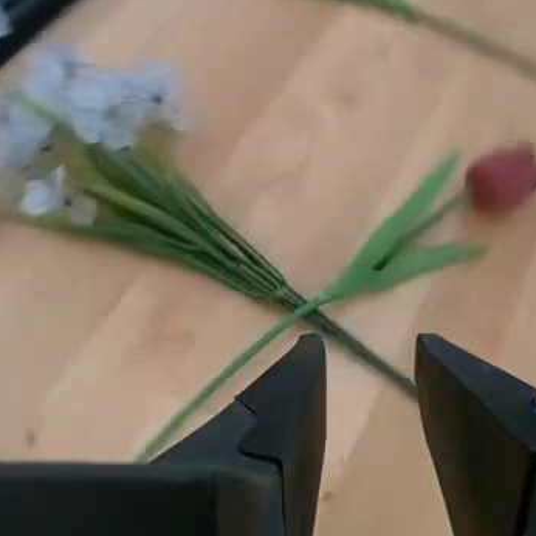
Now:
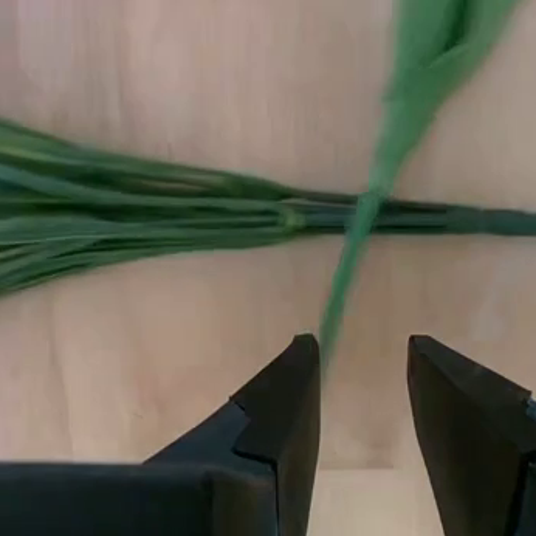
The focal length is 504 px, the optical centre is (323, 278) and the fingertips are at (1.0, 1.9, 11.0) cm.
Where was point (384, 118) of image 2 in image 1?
[338, 276]
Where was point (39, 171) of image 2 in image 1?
[191, 205]
